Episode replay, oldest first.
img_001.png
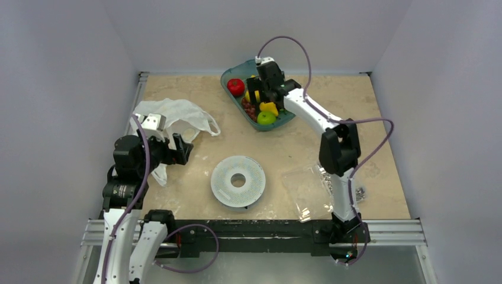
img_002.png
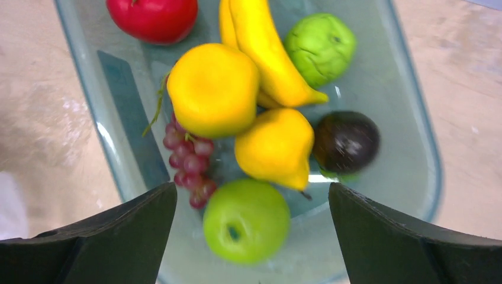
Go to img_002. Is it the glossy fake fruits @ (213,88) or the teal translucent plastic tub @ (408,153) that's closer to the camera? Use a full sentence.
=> Comparing the glossy fake fruits @ (213,88) with the teal translucent plastic tub @ (408,153), the nearer to the camera is the glossy fake fruits.
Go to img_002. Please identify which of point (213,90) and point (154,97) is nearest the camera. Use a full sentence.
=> Between point (154,97) and point (213,90), the nearer to the camera turns out to be point (213,90).
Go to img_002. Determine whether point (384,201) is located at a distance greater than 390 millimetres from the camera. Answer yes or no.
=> No
